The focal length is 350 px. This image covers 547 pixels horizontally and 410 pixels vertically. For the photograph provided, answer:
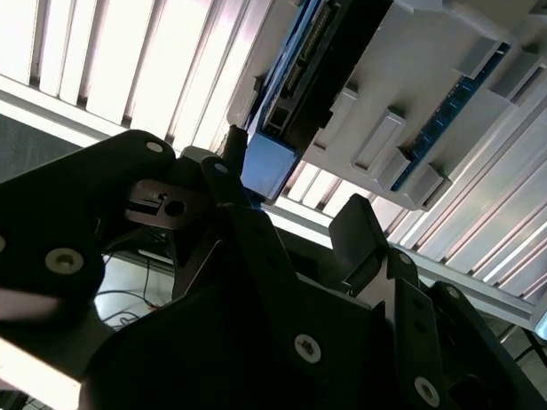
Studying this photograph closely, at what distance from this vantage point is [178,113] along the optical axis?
0.31 m

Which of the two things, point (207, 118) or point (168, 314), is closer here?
point (168, 314)

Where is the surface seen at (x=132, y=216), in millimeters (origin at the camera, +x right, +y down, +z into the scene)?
(-40, 3, 100)

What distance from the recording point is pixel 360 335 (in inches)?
3.29

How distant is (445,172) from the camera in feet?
1.07

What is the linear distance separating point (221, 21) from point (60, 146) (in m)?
1.19

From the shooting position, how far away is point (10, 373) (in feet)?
0.20

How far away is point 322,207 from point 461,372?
0.869 ft

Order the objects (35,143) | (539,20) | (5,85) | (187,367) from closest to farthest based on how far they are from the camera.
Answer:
1. (187,367)
2. (539,20)
3. (5,85)
4. (35,143)

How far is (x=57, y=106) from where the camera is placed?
0.30 m

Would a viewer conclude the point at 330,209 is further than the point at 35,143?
No

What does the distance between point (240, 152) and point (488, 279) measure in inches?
15.14

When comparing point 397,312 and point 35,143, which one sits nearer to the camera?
point 397,312

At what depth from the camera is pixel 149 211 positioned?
0.10 meters

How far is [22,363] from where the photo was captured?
60 millimetres

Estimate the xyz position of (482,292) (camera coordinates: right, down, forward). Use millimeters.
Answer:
(247, 103, 415)

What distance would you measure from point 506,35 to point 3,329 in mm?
187

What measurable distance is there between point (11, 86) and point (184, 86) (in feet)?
0.49

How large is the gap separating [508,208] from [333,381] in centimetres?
36.0

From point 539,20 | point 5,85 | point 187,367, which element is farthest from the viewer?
point 5,85

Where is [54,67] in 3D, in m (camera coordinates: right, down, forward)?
(-0.182, -0.115, 0.287)

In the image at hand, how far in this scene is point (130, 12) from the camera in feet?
0.87

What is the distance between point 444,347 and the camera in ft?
0.34
